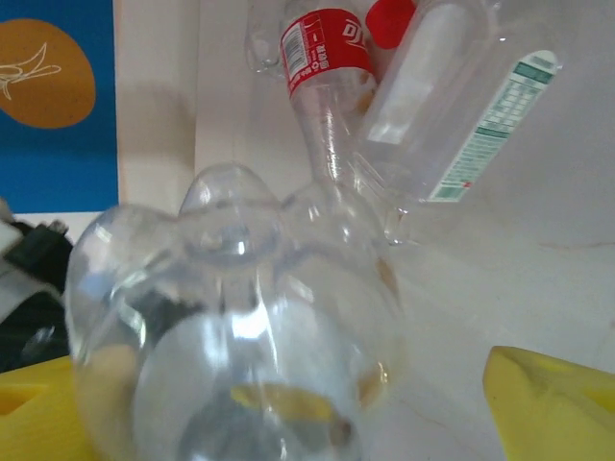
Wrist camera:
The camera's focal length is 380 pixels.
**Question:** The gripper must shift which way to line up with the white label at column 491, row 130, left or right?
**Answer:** right

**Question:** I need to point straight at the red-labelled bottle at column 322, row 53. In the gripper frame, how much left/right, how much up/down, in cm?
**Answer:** right: 0.7 and up: 6.5

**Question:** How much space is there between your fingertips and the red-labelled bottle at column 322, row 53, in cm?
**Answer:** 20.9

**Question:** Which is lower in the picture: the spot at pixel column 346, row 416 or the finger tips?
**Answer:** The spot at pixel column 346, row 416.

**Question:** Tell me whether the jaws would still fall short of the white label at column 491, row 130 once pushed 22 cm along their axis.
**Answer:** No.

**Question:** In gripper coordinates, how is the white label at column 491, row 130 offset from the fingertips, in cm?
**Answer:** right: 8.0, up: 3.7 and forward: 10.1

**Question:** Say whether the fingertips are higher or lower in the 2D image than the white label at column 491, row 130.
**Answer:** Lower.

